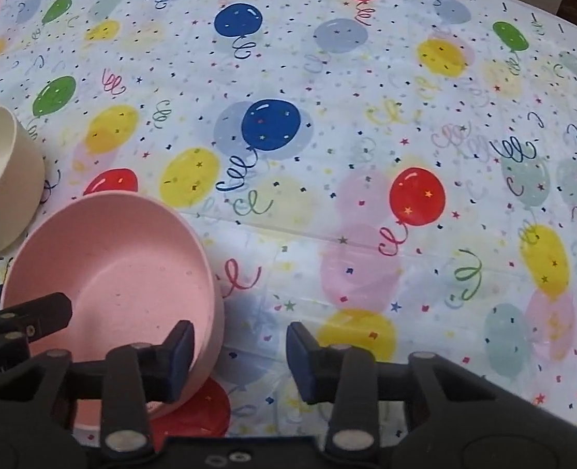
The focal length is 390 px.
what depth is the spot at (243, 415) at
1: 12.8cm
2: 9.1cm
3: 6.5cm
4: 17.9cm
4
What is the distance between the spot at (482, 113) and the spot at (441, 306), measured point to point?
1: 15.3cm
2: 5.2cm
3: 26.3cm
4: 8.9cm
1
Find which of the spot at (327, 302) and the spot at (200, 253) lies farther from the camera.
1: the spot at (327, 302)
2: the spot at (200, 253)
1
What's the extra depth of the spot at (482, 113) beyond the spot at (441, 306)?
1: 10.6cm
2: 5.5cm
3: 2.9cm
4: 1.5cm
2
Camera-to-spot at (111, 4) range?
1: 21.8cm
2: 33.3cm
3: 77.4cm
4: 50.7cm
2
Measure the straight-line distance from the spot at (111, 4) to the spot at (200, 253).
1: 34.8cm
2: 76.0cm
1
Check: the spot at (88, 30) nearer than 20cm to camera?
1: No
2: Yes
1
